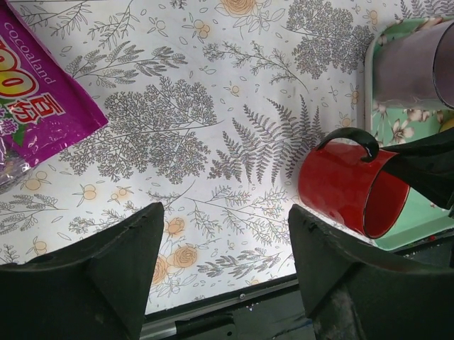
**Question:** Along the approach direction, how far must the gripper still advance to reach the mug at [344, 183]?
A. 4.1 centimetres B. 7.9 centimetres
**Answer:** B.

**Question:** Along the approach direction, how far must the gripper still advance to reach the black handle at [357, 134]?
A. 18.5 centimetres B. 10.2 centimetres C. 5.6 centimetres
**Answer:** B.

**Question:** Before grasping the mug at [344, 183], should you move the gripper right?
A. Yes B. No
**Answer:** A.

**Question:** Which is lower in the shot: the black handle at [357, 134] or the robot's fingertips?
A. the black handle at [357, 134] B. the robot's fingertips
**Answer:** B.

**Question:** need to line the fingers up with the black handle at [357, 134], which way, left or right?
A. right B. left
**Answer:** A.

